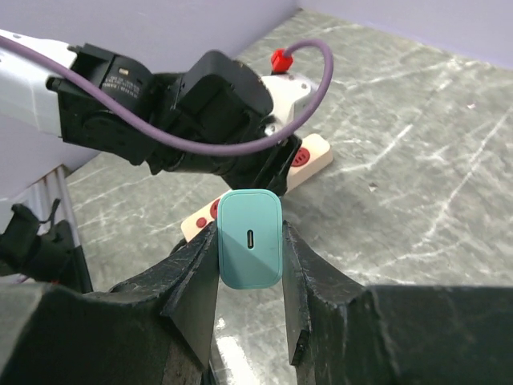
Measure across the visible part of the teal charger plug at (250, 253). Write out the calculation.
True span ≈ 4.2 cm
Endpoints: (250, 189), (250, 288)
Span in pixels = 288 − 189 = 99 px
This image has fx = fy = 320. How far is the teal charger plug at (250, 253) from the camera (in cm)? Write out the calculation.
Distance from the camera = focal length × true span / span in pixels = 320 × 4.2 / 99 = 13.6 cm
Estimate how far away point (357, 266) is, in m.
0.375
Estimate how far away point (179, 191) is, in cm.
55.0
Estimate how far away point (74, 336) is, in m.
0.044
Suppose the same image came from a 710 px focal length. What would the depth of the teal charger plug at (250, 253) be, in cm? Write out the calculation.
Distance from the camera = focal length × true span / span in pixels = 710 × 4.2 / 99 = 30.1 cm
